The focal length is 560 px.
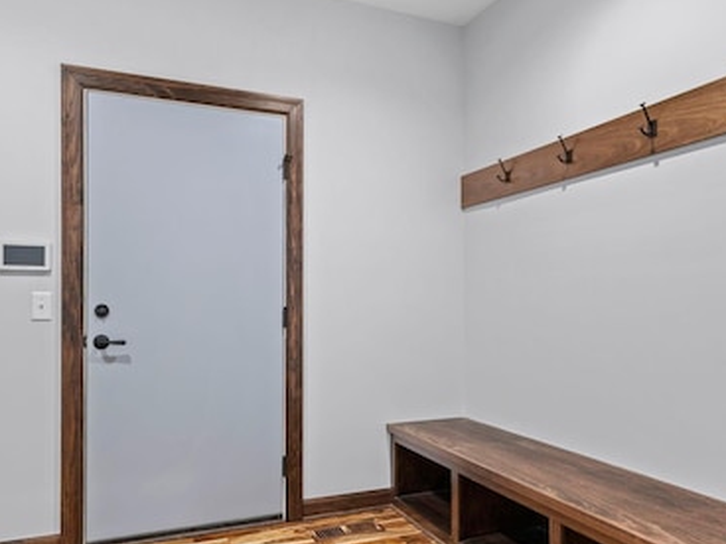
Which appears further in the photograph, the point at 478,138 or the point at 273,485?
the point at 478,138

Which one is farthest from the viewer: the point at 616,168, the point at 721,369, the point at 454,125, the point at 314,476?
the point at 454,125

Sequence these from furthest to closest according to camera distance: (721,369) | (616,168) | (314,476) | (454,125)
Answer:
(454,125), (314,476), (616,168), (721,369)

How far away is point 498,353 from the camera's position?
3007 millimetres

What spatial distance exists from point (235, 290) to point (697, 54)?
6.91 feet

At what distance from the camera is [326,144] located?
2.99 m

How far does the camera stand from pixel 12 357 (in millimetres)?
2304

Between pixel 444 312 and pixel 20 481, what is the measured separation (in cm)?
226

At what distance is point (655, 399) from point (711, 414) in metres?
0.21

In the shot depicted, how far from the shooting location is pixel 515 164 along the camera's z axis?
114 inches

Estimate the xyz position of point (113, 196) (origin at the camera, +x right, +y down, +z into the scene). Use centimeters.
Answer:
(-113, -34, 250)

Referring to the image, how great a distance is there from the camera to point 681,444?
2031 mm

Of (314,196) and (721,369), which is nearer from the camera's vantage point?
(721,369)

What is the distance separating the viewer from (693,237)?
204cm

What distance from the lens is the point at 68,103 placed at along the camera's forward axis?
8.01ft

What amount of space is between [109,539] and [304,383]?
1.14 metres

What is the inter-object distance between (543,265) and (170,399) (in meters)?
1.89

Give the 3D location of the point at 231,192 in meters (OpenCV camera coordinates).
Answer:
(-0.64, -0.38, 2.73)

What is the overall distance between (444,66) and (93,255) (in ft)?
7.23

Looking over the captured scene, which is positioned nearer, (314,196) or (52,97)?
(52,97)

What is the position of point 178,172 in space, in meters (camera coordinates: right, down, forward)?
(-0.87, -0.46, 2.63)

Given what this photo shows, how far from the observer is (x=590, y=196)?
2.49 m

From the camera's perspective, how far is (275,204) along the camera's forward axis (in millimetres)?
2831
